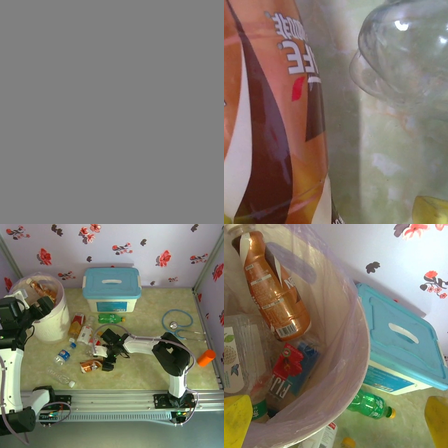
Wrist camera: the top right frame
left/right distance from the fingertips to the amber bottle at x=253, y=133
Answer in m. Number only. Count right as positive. -0.018
